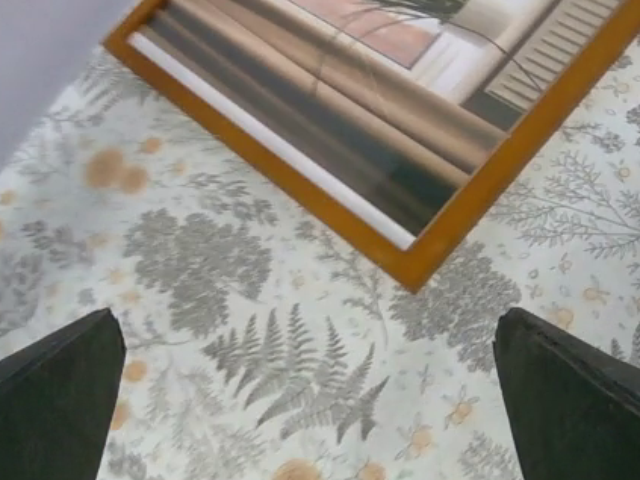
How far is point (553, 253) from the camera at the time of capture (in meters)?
0.477

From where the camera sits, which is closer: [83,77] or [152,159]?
[152,159]

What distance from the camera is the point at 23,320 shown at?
2.002ft

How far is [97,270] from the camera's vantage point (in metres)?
0.603

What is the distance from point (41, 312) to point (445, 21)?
454 mm

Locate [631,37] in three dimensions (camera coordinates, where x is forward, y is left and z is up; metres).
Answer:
(0.516, -0.245, 0.159)

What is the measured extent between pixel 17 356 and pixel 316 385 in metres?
0.402

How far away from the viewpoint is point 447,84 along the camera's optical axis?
1.817ft

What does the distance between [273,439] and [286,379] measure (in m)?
0.046

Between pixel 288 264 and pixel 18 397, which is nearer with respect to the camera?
pixel 18 397

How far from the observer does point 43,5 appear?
0.695 meters

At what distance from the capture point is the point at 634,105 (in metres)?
0.498

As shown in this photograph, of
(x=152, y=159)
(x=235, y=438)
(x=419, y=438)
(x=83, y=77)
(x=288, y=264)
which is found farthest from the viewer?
(x=83, y=77)

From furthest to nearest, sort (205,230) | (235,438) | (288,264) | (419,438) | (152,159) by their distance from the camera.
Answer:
1. (152,159)
2. (205,230)
3. (288,264)
4. (235,438)
5. (419,438)

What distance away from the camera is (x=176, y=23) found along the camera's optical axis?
0.686 meters

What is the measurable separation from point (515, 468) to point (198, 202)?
343 millimetres

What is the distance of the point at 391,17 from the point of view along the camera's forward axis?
598mm

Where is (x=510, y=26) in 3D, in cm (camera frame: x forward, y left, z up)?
(55.4, -16.1, 18.0)

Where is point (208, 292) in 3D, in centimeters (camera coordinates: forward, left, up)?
(55.6, 9.5, -4.5)

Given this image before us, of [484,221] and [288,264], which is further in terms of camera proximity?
[288,264]

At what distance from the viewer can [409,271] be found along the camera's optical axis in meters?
0.502

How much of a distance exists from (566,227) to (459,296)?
0.093 metres

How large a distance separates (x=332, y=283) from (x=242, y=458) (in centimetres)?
15.0
